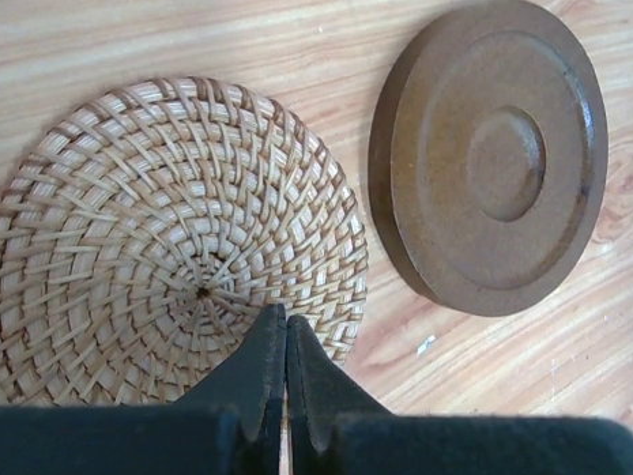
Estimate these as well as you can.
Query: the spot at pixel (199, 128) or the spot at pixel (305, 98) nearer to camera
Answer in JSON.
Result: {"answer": "spot at pixel (199, 128)"}
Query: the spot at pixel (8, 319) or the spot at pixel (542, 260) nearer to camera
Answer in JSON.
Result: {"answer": "spot at pixel (8, 319)"}
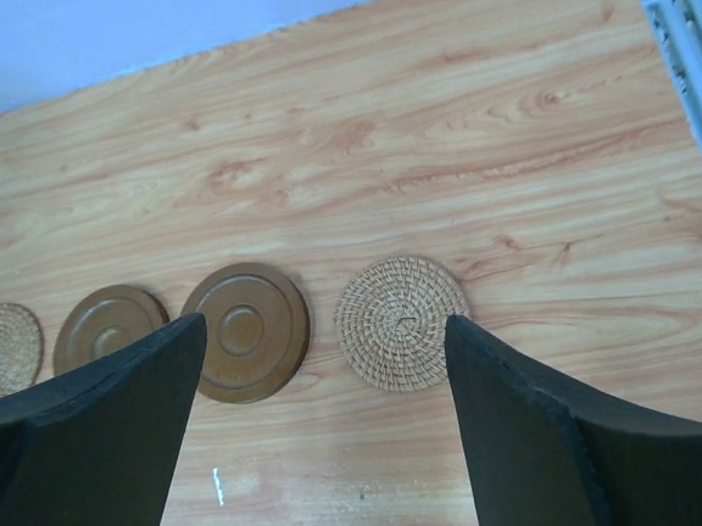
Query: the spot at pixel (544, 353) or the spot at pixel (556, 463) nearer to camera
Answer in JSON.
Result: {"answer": "spot at pixel (556, 463)"}
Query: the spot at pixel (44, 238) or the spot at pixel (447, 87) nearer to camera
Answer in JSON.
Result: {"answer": "spot at pixel (447, 87)"}
